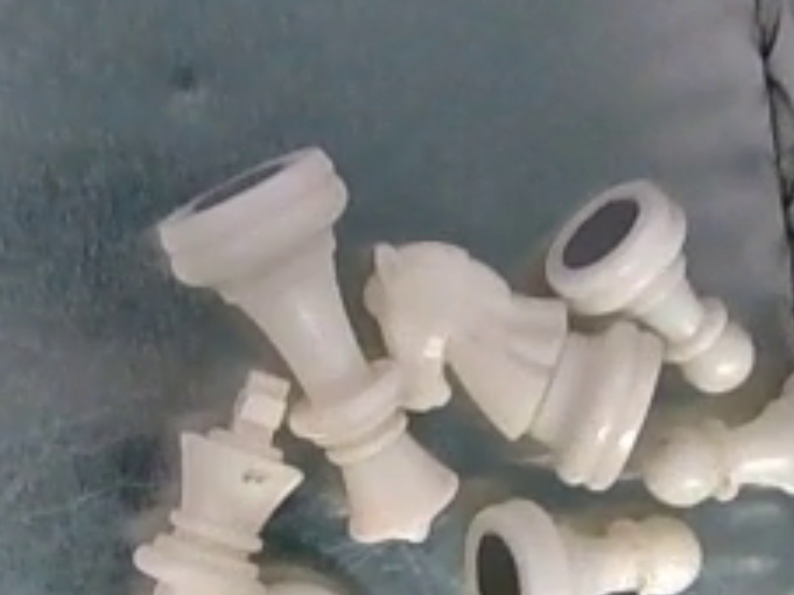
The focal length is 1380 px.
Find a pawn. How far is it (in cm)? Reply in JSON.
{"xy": [540, 572], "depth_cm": 13.7}
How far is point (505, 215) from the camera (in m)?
0.154
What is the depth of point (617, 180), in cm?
15.6
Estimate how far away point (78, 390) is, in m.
0.145
